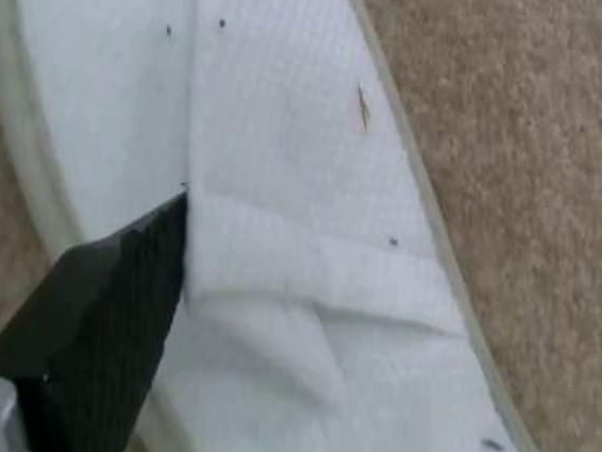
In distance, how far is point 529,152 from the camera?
0.201 metres

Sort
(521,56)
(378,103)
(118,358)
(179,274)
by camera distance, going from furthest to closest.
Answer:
(521,56) → (378,103) → (179,274) → (118,358)

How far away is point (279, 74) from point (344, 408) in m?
0.073

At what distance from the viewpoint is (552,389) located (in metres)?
0.180

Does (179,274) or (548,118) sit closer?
(179,274)

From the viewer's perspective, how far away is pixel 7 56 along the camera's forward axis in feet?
0.467

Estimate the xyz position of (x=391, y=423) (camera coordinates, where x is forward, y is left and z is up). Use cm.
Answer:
(14.8, -2.7, -4.3)

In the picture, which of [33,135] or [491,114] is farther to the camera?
[491,114]

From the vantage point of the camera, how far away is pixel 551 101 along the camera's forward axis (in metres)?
0.211

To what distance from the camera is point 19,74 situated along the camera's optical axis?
0.142 m

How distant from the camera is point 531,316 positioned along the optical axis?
0.184 metres

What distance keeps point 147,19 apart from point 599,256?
18.2 centimetres

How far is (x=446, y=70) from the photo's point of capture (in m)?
0.198

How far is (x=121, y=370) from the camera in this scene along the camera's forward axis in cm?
9.1

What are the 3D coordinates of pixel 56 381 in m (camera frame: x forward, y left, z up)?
(0.074, 0.032, -0.016)
